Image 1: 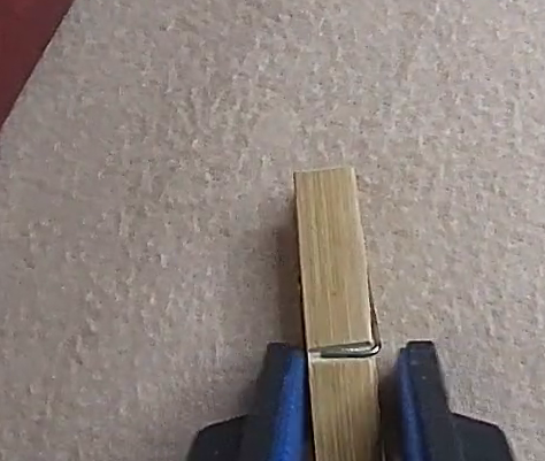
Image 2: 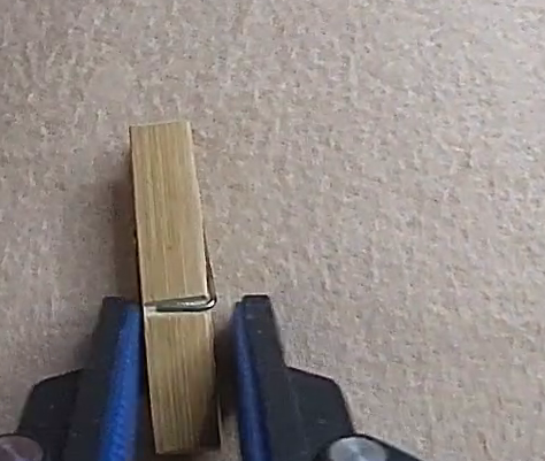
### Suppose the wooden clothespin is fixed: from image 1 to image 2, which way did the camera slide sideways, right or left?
right

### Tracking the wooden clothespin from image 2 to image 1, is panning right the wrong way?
no

